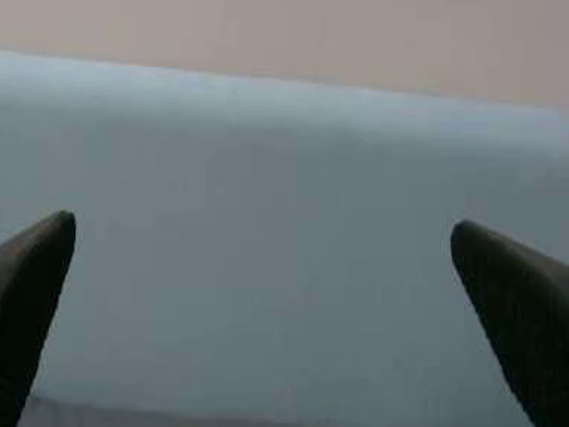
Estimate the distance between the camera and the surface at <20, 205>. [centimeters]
About 60.8 centimetres from the camera.
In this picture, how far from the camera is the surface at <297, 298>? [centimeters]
It's roughly 67.1 centimetres from the lens.
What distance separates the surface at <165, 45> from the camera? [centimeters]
Looks like 69.5 centimetres.
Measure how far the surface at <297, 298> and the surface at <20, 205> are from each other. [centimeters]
Best guess: 39.0 centimetres.
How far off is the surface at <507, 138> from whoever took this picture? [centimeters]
65.3 centimetres or so.
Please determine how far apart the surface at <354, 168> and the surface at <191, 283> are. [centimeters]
Looks like 24.6 centimetres.
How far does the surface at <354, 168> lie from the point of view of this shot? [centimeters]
It's roughly 63.0 centimetres from the lens.
